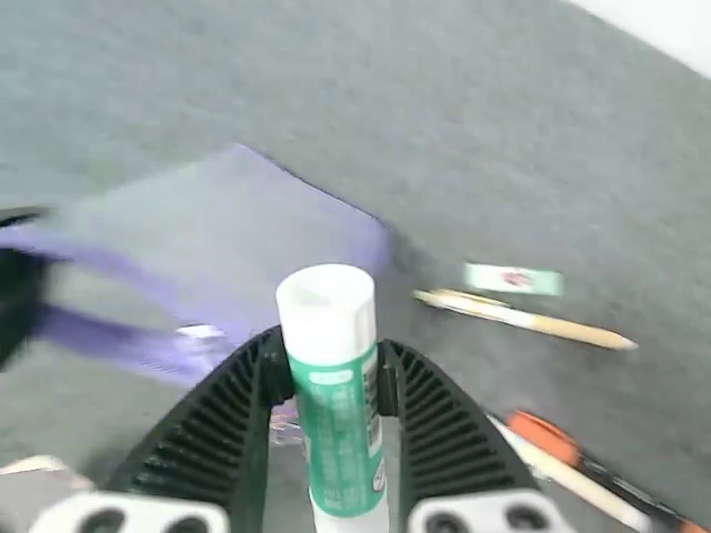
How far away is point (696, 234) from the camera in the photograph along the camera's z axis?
1.178 feet

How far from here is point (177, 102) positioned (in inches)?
15.38

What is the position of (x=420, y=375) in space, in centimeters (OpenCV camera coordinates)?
(1.2, 2.5, 11.4)

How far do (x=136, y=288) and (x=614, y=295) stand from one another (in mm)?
331

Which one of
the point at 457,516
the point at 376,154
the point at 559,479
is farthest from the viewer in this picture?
the point at 376,154

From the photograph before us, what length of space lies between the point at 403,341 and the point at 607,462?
0.15m

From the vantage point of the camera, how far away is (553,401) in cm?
32.5

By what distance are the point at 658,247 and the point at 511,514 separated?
341mm

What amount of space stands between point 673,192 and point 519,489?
36.3cm

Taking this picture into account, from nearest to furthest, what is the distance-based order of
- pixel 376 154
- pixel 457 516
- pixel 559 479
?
1. pixel 457 516
2. pixel 559 479
3. pixel 376 154

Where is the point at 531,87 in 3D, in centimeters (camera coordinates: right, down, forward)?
(13.0, -14.2, 39.6)

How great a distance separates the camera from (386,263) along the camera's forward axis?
35.3 centimetres

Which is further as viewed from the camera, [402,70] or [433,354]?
[402,70]

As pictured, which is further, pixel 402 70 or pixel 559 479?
pixel 402 70

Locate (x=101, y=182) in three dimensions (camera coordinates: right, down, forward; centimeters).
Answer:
(-19.5, -6.3, 37.1)

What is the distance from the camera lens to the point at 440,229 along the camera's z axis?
361 mm

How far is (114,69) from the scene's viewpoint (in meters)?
0.40

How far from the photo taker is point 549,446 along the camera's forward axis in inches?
12.23

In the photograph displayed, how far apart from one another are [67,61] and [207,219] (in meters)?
0.18

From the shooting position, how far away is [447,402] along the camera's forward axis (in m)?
0.10

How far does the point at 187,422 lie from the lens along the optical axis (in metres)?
0.09

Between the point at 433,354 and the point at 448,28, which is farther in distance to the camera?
the point at 448,28

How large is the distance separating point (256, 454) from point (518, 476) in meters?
0.05
